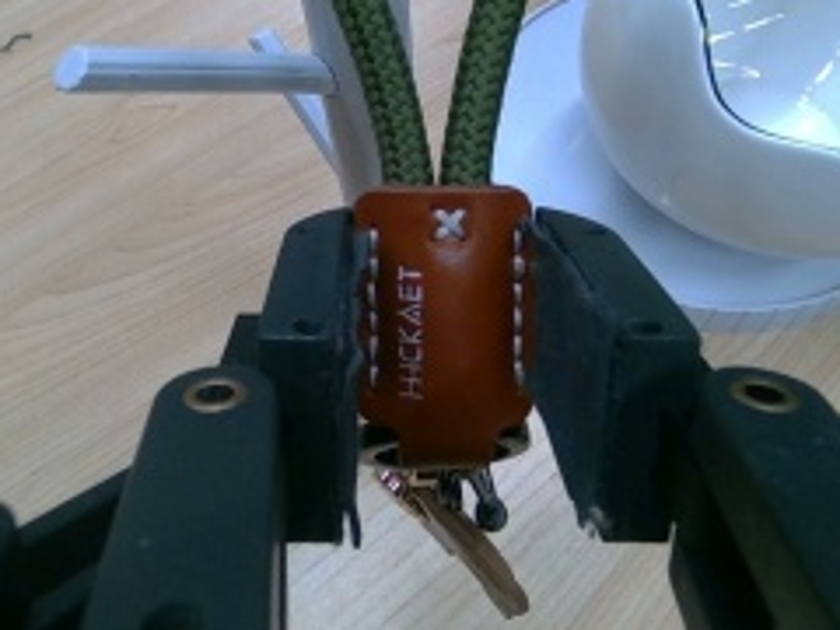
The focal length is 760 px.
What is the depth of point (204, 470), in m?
0.063
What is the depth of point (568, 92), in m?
0.306
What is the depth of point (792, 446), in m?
0.064
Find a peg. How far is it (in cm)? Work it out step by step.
Pixel: (194, 75)
Edges: (57, 67), (330, 73)
Size in the image = √((330 - 57)² + (73 - 67)²) = 273 px
Real size ≈ 4.8 cm
Depth = focal length · real size / size in the image = 760 · 4.8 / 273 = 13.4 cm
